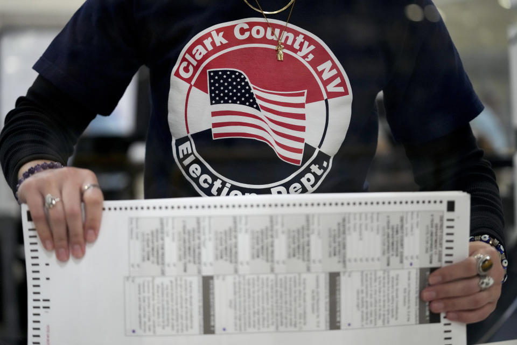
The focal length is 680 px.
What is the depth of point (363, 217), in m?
0.74
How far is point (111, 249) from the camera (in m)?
0.73
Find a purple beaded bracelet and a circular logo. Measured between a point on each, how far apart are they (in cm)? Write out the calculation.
Purple beaded bracelet: at (37, 170), depth ≈ 75.3 cm
Circular logo: at (258, 107), depth ≈ 77.1 cm
Offset in the image plane ≈ 25.5 cm
Depth offset = 77.1 − 75.3 = 1.8 cm
Straight-line distance = √(offset in the image plane² + depth offset²) = √(25.5² + 1.8²) = 25.6 cm
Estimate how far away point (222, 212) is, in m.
0.73
